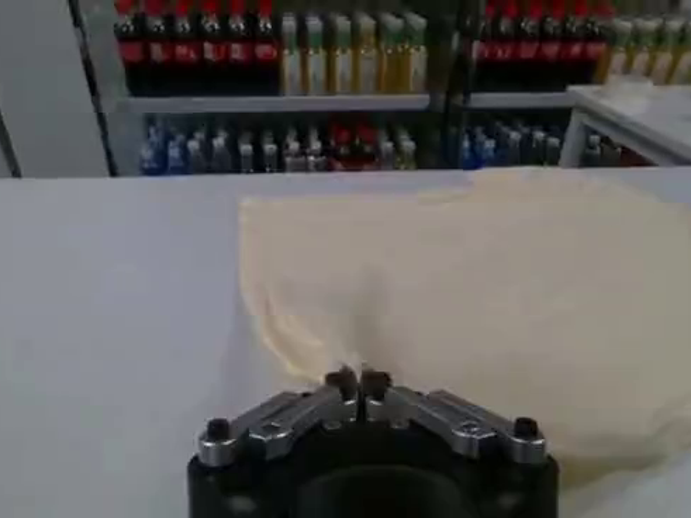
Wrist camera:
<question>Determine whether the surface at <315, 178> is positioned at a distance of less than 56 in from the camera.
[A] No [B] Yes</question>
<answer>B</answer>
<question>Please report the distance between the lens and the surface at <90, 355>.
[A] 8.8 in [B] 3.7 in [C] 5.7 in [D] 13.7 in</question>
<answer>D</answer>
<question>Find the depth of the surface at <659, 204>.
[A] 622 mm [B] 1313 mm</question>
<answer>A</answer>
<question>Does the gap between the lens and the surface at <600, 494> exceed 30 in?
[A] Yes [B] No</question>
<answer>B</answer>
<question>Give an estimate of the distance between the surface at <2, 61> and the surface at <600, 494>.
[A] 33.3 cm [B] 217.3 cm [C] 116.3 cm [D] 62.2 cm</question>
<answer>B</answer>
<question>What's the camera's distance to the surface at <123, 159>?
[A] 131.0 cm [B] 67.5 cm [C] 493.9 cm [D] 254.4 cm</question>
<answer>A</answer>
